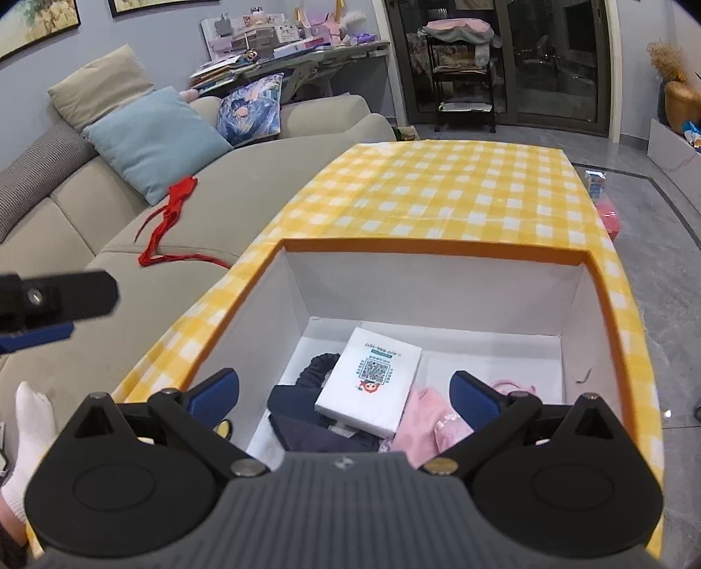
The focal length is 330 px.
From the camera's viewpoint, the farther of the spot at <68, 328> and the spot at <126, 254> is the spot at <126, 254>.
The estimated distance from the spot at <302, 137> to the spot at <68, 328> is 110.3 centimeters.
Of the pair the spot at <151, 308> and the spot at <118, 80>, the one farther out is the spot at <118, 80>.
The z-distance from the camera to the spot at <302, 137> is 103.6 centimeters.
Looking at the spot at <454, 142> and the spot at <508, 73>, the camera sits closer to the spot at <454, 142>.
